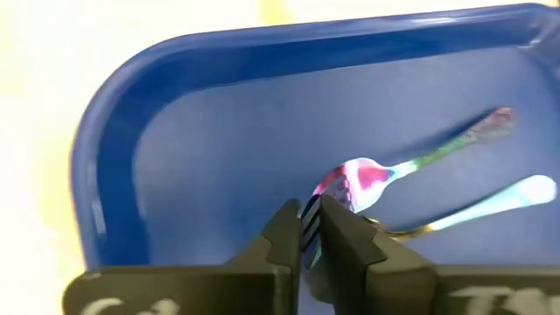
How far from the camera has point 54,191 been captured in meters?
0.14

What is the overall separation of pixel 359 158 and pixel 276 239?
0.12 meters

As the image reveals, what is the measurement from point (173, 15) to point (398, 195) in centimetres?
17.0

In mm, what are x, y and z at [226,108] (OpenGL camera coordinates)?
(-31, 29, -158)

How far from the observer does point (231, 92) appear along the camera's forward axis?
0.523ft

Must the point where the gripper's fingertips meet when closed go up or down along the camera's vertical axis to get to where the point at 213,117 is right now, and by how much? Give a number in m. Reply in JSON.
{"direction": "up", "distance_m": 0.043}

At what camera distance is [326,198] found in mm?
103

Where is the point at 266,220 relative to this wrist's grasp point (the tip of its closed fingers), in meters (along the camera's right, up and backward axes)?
(-0.019, -0.014, -0.049)

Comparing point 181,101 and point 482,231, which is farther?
point 482,231

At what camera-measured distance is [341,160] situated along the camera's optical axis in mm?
170

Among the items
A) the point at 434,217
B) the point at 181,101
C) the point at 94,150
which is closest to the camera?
the point at 94,150

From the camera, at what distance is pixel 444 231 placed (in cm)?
18.4

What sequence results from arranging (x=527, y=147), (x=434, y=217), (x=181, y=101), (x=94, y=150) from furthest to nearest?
(x=527, y=147) > (x=434, y=217) > (x=181, y=101) > (x=94, y=150)

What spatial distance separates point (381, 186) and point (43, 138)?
178 millimetres

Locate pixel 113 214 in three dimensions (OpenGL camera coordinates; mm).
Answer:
(-84, -27, -139)

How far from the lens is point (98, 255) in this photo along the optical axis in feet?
0.42

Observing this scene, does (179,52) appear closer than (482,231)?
Yes

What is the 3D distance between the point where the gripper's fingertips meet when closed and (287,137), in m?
0.06

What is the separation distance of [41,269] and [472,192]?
0.826 ft

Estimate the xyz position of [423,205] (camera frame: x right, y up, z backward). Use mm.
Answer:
(91, -29, -181)

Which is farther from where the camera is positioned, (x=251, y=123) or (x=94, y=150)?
(x=251, y=123)

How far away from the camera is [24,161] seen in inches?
5.34

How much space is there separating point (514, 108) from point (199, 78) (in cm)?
22.1

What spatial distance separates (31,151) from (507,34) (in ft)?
1.01

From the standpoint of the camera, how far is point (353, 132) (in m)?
0.17

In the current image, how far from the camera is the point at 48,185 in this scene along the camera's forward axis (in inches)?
5.40

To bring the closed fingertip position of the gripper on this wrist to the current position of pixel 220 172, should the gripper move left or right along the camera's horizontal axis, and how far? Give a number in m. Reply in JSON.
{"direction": "left", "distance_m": 0.044}
